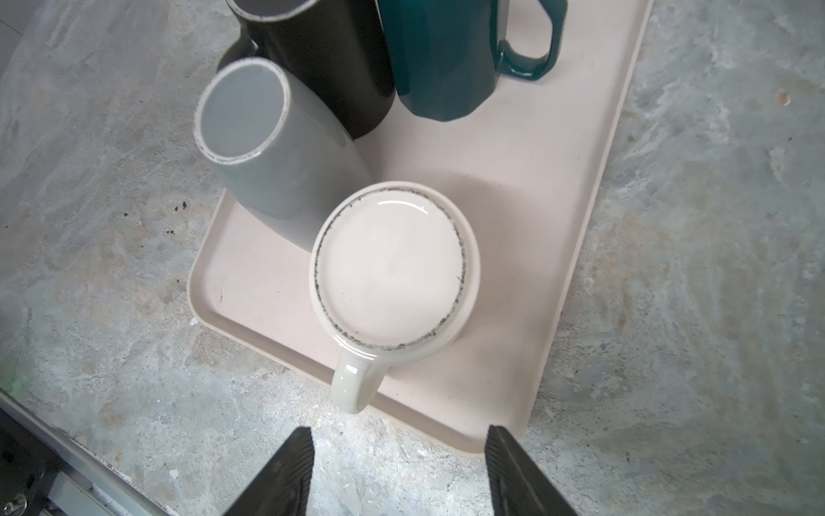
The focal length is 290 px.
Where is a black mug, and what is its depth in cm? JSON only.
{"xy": [322, 38], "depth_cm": 16.5}
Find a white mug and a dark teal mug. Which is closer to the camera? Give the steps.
White mug: pixel (393, 262), depth ≈ 13.4 cm
Dark teal mug: pixel (451, 50), depth ≈ 17.8 cm
Depths: 13.4 < 17.8
Closer to the camera: white mug
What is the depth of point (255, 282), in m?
0.241
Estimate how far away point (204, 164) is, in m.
0.282
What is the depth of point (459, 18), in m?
0.161
